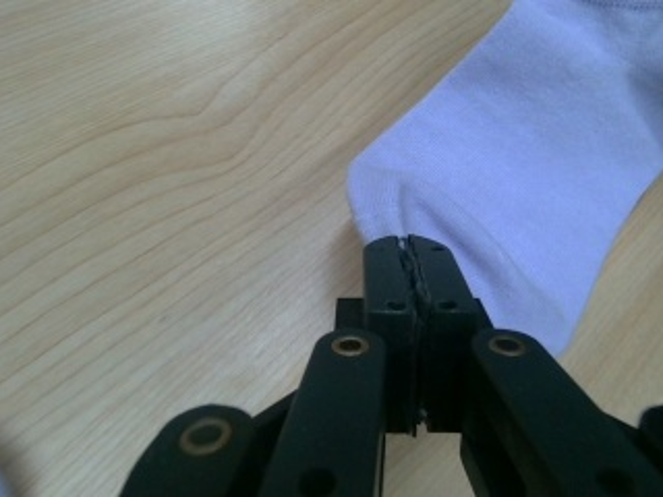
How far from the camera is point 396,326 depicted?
0.08 metres

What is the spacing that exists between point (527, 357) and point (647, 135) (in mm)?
145

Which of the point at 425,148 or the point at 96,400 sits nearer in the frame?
the point at 96,400

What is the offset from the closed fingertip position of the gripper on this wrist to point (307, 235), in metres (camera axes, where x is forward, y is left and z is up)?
(0.045, 0.024, 0.012)

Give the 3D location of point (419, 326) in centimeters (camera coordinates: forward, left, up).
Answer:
(8.0, -1.6, -1.4)

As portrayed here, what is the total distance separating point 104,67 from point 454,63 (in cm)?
14.8

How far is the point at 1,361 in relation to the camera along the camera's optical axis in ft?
0.43

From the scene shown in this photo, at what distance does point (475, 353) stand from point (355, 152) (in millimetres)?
120

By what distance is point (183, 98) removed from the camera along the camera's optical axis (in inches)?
7.04

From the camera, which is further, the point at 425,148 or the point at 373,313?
the point at 425,148

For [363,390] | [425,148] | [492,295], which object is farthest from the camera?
[425,148]

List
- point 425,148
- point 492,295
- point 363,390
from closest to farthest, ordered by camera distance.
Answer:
point 363,390
point 492,295
point 425,148

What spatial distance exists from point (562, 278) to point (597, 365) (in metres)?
0.03

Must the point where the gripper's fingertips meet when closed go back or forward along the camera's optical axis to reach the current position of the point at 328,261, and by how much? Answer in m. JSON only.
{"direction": "forward", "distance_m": 0.041}

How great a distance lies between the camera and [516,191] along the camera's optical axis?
15.5cm

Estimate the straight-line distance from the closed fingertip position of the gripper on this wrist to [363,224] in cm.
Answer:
2.0

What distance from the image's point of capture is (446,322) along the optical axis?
7.7cm

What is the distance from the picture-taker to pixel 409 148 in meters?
0.15

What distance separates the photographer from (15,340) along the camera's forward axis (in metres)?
0.14

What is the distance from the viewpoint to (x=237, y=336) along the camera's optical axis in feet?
0.46

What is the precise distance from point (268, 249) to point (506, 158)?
3.57 inches

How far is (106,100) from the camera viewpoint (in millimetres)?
175

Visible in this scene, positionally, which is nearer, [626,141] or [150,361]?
[150,361]

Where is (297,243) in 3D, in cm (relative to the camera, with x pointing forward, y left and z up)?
(15.6, 1.2, 0.2)

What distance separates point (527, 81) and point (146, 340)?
0.509ft

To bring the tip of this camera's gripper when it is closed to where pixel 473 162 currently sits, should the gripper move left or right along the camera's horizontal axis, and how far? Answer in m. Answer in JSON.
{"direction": "right", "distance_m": 0.034}

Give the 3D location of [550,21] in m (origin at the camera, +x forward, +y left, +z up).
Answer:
(0.152, -0.076, 0.079)
